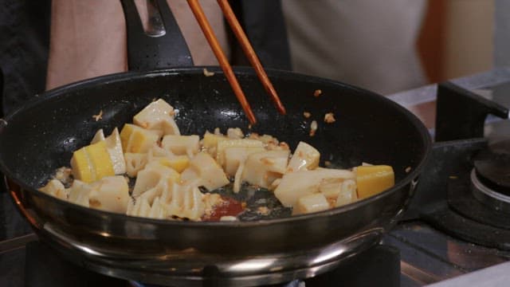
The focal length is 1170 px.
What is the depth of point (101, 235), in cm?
61.6
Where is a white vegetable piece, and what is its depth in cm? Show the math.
Pixel: (306, 183)
Endpoints: (275, 194), (351, 171)
Apparent size = √((351 - 275)² + (194 - 171)²) = 79 px
Actual size ≈ 5.0 cm
Distance from the camera = focal length × actual size / apparent size = 1170 × 5.0 / 79 = 74.1 cm
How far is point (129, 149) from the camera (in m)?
0.80
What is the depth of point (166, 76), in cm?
82.1
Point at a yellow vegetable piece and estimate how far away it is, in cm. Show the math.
Pixel: (92, 163)
Endpoints: (72, 171), (109, 155)
Apparent size = √((109 - 72)² + (171 - 155)²) = 40 px
Actual size ≈ 2.6 cm
Distance from the camera = focal length × actual size / apparent size = 1170 × 2.6 / 40 = 76.0 cm
